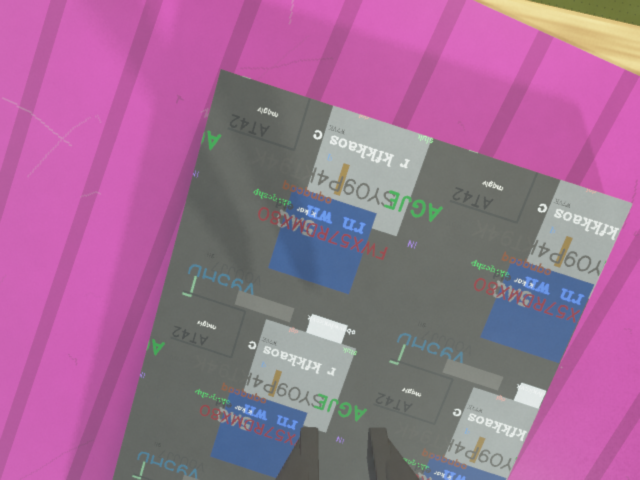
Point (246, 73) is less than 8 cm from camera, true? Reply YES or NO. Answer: NO.
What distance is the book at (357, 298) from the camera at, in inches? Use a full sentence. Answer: The distance from the camera to the book at (357, 298) is 6.6 in.
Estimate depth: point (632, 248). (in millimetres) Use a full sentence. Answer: From the lens, point (632, 248) is about 174 mm away.
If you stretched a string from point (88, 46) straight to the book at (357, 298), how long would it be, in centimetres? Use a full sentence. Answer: Taking depth into account, point (88, 46) and the book at (357, 298) are 14.0 cm apart.
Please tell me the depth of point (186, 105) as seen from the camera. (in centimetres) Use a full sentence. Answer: Measured from the camera, point (186, 105) is 17.5 cm away.
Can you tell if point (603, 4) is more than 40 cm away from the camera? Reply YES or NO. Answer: YES.
